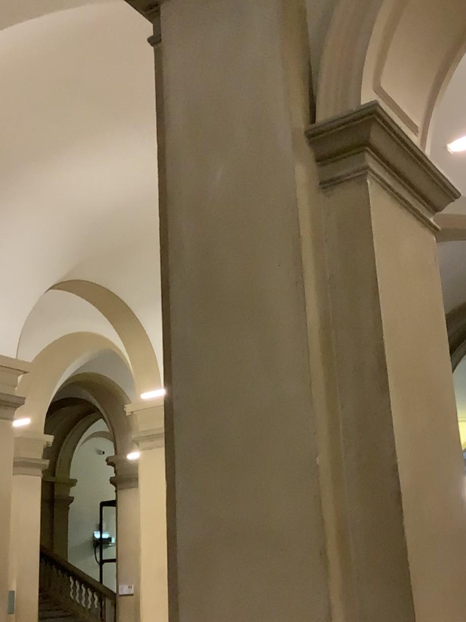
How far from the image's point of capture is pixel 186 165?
117 inches

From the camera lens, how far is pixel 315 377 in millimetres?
2453

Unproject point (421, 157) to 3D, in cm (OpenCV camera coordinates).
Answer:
(74, -60, 319)

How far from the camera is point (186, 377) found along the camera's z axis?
273 centimetres

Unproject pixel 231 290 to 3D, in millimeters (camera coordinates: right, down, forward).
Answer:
(-3, -69, 2699)

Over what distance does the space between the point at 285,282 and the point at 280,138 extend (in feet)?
1.73

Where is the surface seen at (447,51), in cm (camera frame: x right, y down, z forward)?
(87, -105, 329)

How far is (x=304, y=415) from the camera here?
7.98 ft

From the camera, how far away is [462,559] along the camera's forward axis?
261cm

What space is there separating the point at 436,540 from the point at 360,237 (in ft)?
3.28

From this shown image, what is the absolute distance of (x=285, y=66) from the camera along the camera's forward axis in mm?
2880

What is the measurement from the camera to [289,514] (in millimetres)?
2374

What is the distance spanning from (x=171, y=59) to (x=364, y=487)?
179 cm

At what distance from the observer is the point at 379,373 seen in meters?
2.60

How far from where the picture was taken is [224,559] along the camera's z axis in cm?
246
